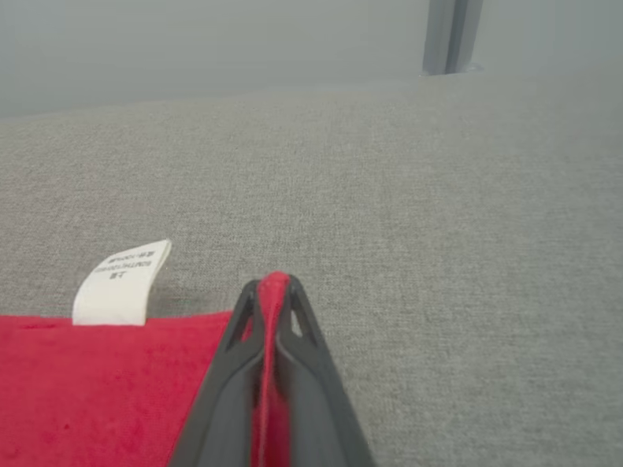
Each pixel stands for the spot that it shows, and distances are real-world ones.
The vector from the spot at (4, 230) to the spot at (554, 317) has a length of 9.9 inches.
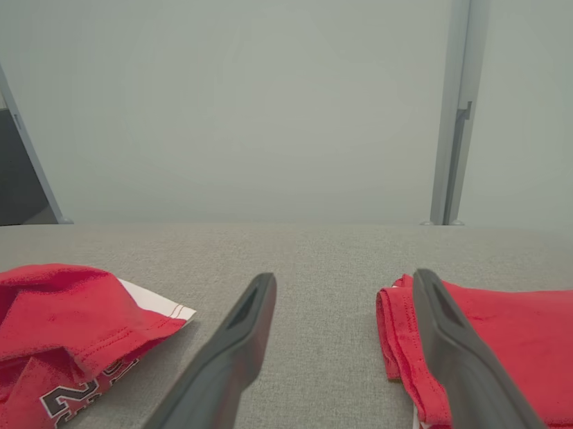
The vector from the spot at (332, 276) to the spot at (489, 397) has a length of 12.1 inches.
